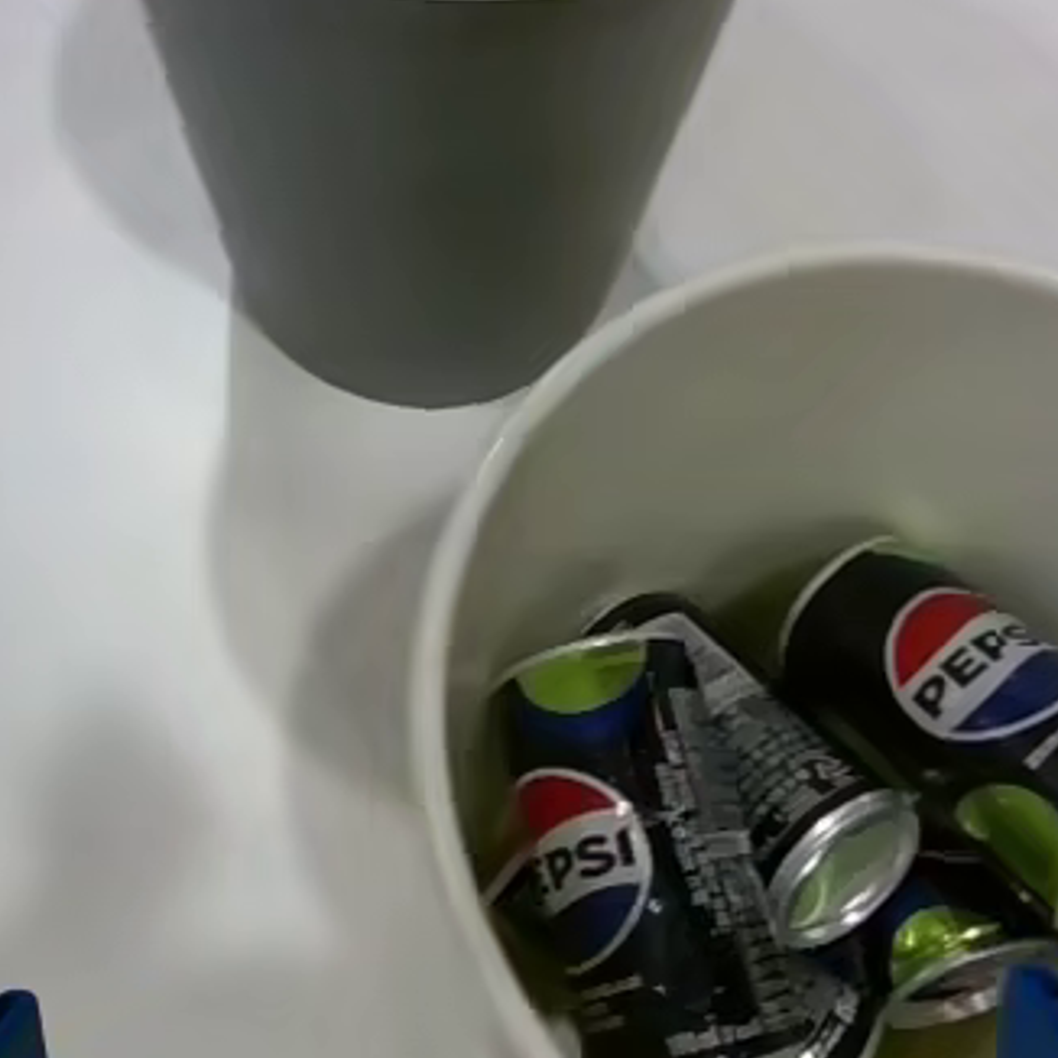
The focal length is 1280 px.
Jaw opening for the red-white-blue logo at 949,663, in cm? 4 centimetres
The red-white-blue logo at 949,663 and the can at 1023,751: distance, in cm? 3 centimetres
